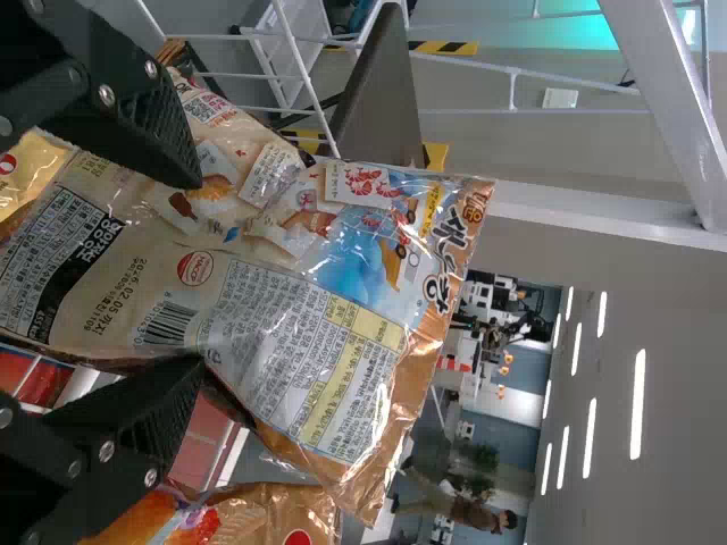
What's the range from the camera to pixel (312, 22), in m?
1.89

How far back from the lens is pixel (582, 169), in m?
1.54

I need to know if pixel (615, 187) is closer than 0.7 meters to the camera. Write 1 for yes and 0 for no.
0

What's the distance between pixel (501, 28) and pixel (670, 192), in m?
0.96

Could you check if pixel (501, 28) is closer to the camera than 3.8 meters? Write 1 for yes and 0 for no.
1

